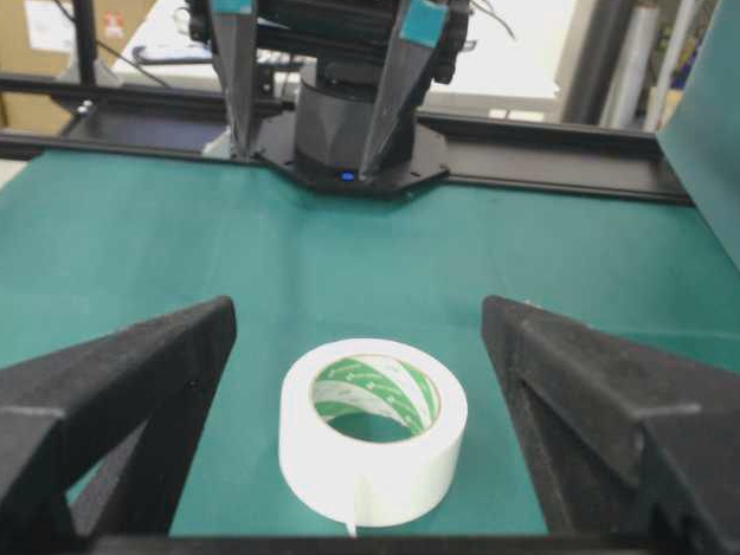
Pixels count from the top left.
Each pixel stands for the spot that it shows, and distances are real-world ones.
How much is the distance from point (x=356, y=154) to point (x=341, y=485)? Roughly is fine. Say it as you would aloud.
seventeen inches
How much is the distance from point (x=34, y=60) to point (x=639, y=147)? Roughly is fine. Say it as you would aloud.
seventy-six inches
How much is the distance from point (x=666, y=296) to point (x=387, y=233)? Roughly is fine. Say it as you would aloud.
ten inches
